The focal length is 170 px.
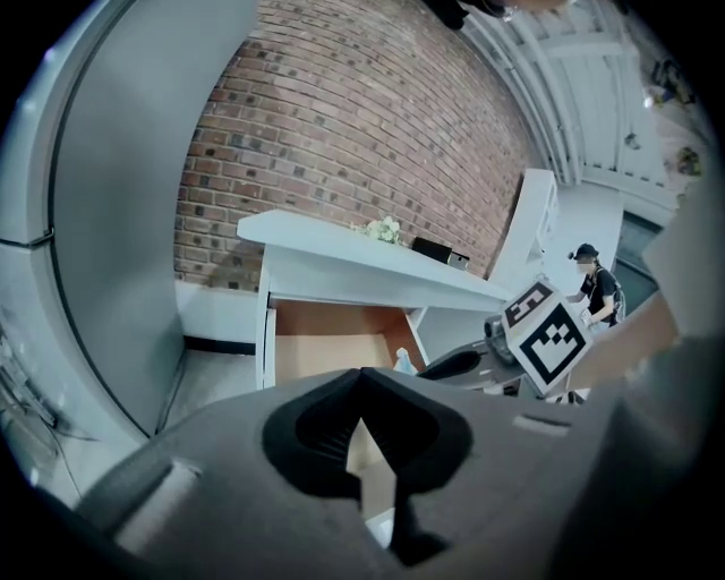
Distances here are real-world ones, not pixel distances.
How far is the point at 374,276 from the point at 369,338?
0.213 metres

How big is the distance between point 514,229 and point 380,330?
1.739 m

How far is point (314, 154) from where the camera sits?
0.570 m

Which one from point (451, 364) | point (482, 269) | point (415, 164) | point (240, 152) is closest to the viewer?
point (451, 364)

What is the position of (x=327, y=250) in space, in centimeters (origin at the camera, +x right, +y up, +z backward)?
(-3.2, 3.5, -16.3)

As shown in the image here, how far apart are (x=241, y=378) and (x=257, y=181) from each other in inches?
34.04

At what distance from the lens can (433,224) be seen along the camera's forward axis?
951mm

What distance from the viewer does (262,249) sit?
0.655m

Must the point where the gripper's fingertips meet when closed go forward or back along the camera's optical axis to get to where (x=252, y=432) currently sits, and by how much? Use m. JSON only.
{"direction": "back", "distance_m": 0.071}

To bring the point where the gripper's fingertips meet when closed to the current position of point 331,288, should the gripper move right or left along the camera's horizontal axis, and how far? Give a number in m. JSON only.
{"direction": "left", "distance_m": 0.052}

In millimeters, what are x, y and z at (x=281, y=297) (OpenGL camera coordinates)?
(-113, -15, -232)

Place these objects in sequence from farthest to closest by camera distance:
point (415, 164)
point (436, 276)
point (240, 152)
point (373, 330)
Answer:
point (415, 164) > point (240, 152) > point (373, 330) > point (436, 276)

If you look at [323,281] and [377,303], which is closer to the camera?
[323,281]

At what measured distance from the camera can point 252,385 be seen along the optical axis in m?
0.663

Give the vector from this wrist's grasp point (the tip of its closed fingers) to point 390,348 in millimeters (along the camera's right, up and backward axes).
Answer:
(67, -104, -309)

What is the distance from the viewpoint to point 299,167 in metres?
0.572

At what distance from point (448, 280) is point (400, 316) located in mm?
160

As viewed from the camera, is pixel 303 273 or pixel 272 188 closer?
pixel 303 273

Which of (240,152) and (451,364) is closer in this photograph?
(451,364)

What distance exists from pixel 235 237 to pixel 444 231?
3.740 feet

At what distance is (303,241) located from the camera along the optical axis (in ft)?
0.492

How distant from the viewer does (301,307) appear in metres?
0.263

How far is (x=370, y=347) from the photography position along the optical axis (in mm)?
408

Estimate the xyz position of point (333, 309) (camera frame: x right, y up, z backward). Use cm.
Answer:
(-4.7, -3.9, -29.1)

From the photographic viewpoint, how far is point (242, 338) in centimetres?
72.5

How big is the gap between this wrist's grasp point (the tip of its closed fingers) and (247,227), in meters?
0.148

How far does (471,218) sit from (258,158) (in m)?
1.320
